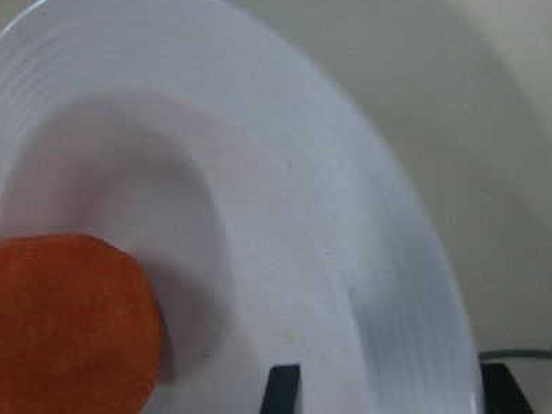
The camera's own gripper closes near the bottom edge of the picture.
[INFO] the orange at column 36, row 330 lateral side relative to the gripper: Left.
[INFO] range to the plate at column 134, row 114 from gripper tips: 109 mm.
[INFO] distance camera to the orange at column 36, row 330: 182 mm.
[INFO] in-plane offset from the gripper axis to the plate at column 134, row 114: Left 73 mm, up 72 mm.
